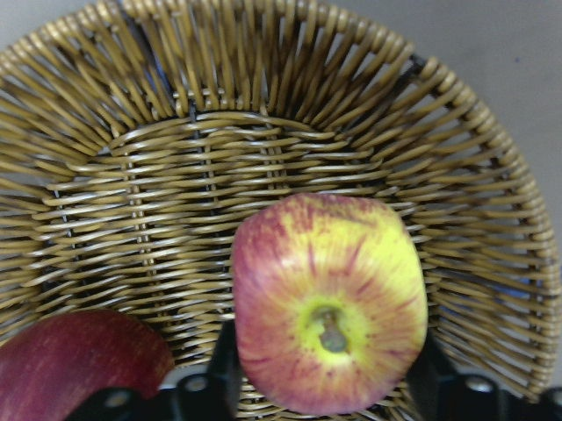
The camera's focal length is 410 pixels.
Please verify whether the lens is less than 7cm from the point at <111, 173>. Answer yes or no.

no

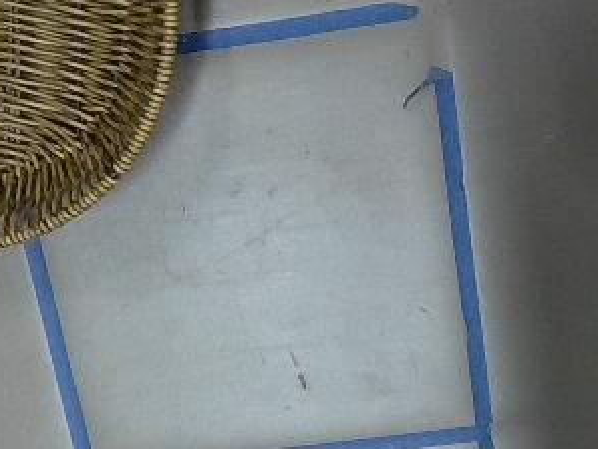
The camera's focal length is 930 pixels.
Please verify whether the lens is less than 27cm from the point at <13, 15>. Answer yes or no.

no

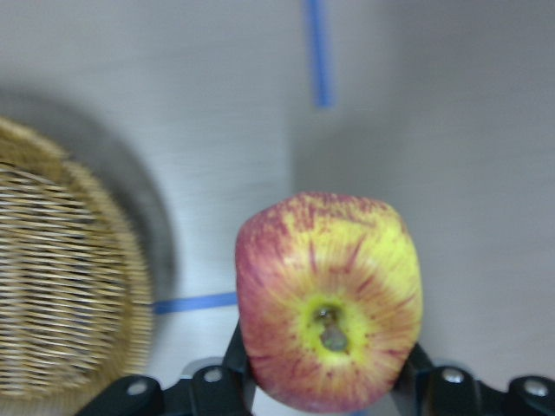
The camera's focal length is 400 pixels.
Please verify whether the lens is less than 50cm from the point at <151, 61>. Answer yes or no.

yes

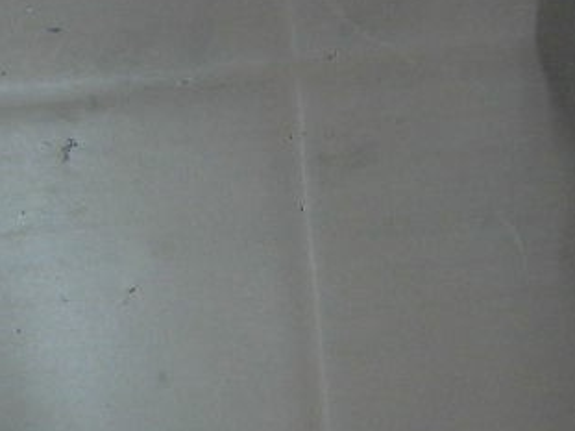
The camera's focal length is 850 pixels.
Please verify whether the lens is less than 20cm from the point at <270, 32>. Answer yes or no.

no

